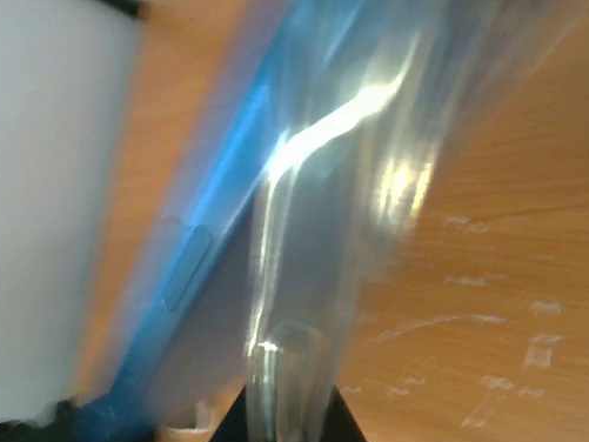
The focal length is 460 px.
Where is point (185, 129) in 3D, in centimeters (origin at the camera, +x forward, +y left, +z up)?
(60.2, 14.3, 11.8)

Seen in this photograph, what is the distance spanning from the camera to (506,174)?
0.959 feet

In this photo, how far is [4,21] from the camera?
724 millimetres

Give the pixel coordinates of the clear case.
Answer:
(377, 138)

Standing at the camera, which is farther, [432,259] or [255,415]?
[432,259]

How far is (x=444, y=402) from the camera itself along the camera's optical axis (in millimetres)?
289

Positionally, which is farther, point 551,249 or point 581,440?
point 551,249

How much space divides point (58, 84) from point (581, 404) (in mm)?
844

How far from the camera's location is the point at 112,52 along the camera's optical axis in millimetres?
847

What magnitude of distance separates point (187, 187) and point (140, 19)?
407 mm

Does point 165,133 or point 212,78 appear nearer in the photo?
point 212,78

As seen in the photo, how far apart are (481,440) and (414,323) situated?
0.266ft

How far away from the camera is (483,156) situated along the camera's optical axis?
305 mm

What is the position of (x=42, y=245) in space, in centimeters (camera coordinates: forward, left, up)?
(76.7, 42.9, -4.1)

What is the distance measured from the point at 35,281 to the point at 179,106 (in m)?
0.40

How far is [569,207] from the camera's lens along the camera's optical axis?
0.862ft

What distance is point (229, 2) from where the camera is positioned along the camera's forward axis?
1.924ft

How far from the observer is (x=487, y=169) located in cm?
30.1
